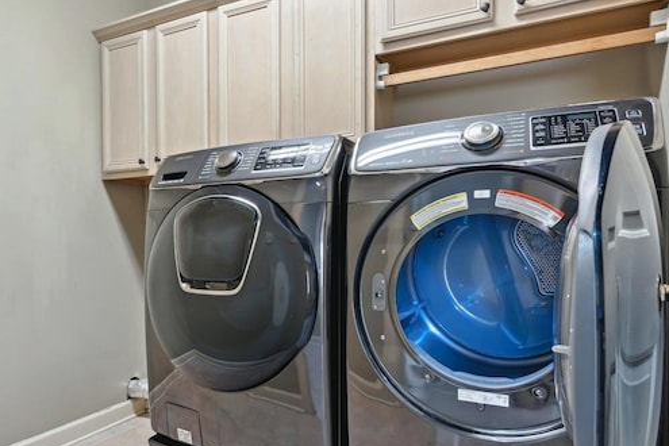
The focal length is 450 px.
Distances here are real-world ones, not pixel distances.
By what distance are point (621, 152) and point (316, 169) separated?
2.52 ft

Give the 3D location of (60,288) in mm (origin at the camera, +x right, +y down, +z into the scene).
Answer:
(-1377, 328, 2143)

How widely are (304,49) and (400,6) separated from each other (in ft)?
1.32

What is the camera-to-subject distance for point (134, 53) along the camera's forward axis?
2264 millimetres

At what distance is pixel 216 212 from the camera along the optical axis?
1.35 metres

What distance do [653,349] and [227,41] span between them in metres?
1.91

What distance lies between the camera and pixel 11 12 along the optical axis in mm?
1976

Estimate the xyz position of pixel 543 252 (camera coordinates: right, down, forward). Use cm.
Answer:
(49, 7, 110)

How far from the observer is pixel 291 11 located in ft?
6.23

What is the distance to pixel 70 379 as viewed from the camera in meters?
2.18

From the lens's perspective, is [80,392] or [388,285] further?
[80,392]

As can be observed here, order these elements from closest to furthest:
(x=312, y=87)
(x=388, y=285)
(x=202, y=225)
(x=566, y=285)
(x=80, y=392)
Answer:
(x=566, y=285) < (x=388, y=285) < (x=202, y=225) < (x=312, y=87) < (x=80, y=392)

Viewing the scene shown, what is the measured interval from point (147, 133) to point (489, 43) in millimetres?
1586

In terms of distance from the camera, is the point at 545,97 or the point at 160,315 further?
the point at 545,97

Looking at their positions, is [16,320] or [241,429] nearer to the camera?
[241,429]

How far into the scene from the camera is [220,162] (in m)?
1.40

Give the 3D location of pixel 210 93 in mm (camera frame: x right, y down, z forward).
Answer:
(-575, -591, 2055)

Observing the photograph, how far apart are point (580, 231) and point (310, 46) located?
1567mm

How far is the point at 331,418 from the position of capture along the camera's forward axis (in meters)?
1.19

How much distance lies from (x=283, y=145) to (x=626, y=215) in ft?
3.20

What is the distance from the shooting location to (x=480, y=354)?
1131 mm

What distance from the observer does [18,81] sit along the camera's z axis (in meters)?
1.99

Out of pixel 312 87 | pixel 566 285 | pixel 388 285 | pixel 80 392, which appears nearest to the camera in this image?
pixel 566 285
